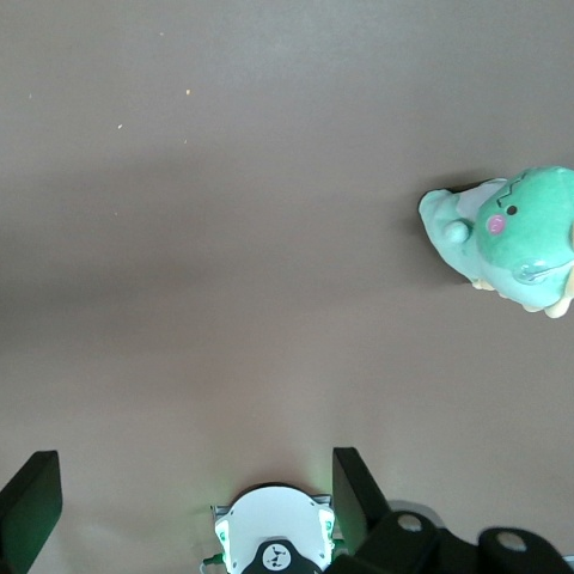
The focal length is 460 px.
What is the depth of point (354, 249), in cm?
55.8
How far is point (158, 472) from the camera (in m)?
0.70
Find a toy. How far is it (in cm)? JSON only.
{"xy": [526, 236], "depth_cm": 38.2}
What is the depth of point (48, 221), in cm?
54.3
